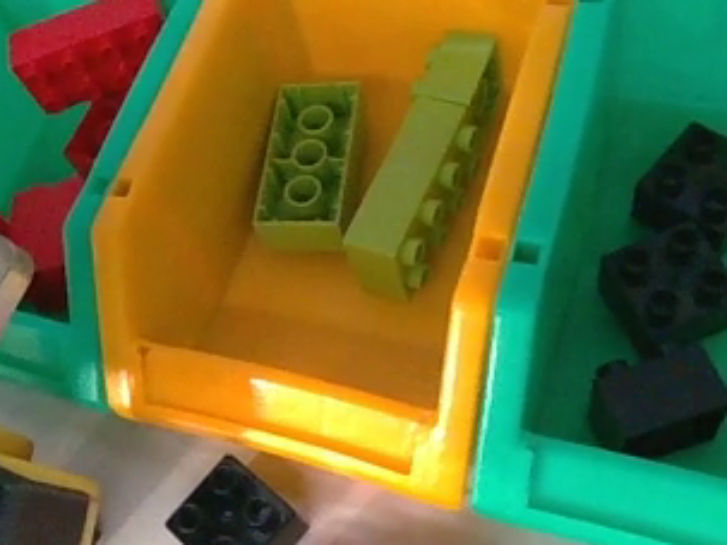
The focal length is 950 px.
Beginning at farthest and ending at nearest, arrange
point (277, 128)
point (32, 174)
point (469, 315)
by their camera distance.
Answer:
point (32, 174) > point (277, 128) > point (469, 315)

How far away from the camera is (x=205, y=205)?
0.324 meters

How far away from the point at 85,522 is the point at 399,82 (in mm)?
210

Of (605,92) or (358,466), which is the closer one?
(358,466)

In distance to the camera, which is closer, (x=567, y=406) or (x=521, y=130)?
(x=521, y=130)

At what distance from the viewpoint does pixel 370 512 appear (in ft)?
1.011

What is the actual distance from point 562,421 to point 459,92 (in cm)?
11.8

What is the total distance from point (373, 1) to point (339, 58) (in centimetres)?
3.7

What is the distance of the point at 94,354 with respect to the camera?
0.299 meters

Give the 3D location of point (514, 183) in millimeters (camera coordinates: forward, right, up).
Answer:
(263, 40, 24)

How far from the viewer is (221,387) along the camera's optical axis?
290mm

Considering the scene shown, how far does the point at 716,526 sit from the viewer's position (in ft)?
0.819

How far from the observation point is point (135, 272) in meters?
0.290

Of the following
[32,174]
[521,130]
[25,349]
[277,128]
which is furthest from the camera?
[32,174]

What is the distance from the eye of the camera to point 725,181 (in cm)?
31.5

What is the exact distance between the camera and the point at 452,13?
344mm

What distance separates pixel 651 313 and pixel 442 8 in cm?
13.1

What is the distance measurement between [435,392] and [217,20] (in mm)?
144

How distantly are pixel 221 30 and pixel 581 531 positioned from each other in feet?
0.633

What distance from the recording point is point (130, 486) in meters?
0.327

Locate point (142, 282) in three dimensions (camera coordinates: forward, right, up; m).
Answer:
(0.296, -0.071, -0.003)

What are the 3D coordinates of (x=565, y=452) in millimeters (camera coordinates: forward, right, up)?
(257, 53, -48)

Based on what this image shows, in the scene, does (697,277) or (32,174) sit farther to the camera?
(32,174)
